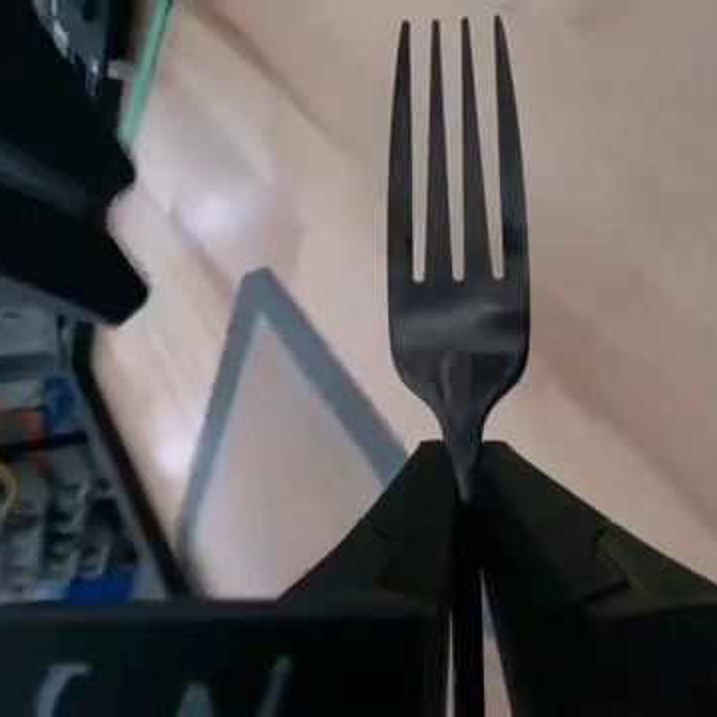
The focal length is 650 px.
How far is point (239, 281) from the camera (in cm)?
37.9
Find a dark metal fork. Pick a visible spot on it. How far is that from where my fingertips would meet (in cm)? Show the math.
Where the fingertips would meet: at (469, 477), depth ≈ 11.0 cm
Dark metal fork: at (459, 319), depth ≈ 10.7 cm
Ahead = object depth - fingertip depth = 10.7 - 11.0 = -0.3 cm
Right of the fingertips ≈ -0.2 cm
Down from the fingertips ≈ -2.6 cm
Total distance = sqrt(ahead^2 + right^2 + down^2) = sqrt((-0.3)^2 + (-0.2)^2 + (-2.6)^2) = 2.6 cm
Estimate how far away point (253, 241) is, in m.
0.361
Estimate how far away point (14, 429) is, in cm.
289.6
